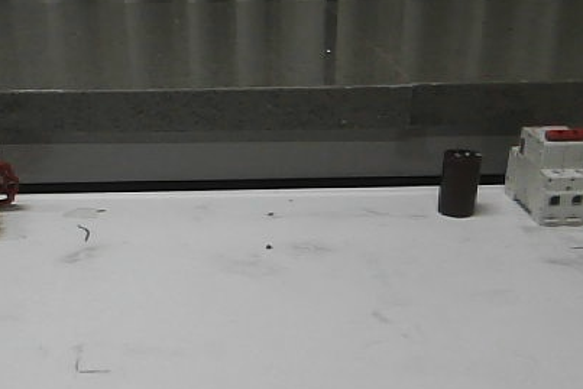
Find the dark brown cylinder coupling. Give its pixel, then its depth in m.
(459, 185), 0.578 m
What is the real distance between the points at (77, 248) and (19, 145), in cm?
15.2
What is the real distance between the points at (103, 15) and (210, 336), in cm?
101.1
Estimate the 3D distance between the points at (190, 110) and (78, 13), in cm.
71.1
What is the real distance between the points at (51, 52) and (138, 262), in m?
0.855
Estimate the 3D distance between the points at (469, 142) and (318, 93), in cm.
15.3
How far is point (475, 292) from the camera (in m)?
0.482
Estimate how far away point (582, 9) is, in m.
1.292
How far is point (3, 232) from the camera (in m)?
0.577
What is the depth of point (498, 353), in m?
0.417
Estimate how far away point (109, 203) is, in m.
0.636
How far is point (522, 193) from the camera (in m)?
0.598
